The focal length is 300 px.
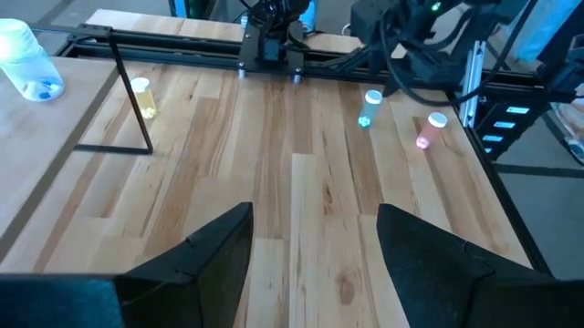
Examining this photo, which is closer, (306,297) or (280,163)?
(306,297)

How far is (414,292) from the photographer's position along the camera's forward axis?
8.2 centimetres

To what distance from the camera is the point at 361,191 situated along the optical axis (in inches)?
16.86

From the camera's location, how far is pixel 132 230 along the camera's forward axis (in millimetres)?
355

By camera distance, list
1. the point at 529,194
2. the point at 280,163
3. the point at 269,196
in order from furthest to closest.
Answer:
the point at 529,194 → the point at 280,163 → the point at 269,196

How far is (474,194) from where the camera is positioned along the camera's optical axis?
0.45m

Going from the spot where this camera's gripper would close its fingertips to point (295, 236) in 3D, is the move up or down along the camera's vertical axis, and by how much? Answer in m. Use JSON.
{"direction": "down", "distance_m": 0.069}

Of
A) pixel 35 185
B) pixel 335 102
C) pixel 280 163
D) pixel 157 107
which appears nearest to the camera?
pixel 35 185

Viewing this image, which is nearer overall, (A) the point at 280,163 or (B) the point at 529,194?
(A) the point at 280,163

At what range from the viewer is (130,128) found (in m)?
0.46

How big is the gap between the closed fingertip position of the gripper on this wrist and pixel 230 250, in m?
0.04

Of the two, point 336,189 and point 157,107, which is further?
point 157,107

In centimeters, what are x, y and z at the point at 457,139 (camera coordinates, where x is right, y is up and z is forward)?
(29.1, 4.8, 52.2)

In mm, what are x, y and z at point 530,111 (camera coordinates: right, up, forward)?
(517, 121, 639)

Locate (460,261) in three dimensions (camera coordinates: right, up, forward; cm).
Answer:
(3.7, -2.1, 6.6)

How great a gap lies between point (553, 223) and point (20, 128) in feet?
6.75

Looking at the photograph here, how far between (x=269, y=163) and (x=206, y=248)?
37.4 centimetres

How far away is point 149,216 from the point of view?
36.9 cm

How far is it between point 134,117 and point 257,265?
31.7cm

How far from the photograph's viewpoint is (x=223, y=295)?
7.2 cm

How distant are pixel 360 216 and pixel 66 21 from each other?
2.71m

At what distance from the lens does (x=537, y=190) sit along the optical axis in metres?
1.65

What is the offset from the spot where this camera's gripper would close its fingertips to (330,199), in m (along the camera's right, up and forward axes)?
(0.041, -0.026, 0.305)

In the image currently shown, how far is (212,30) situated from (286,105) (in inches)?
11.60

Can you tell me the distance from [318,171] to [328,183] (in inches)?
0.97

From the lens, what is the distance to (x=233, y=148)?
454mm

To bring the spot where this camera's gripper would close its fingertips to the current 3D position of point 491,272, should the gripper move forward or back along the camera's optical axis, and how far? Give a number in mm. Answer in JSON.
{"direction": "back", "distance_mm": 49}
